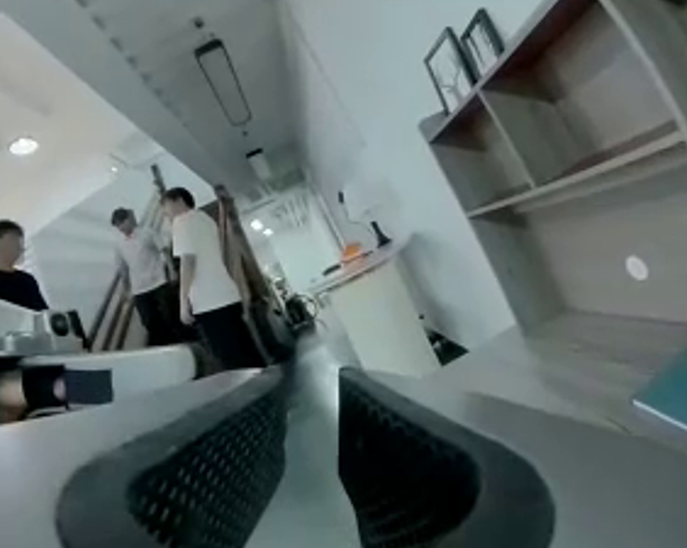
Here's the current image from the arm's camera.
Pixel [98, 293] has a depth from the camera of 11 feet.
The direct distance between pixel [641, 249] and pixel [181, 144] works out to 12 feet.
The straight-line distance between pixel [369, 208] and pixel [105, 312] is 9 feet.
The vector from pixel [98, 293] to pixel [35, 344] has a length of 12 feet.
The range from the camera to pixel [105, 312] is 11 feet.
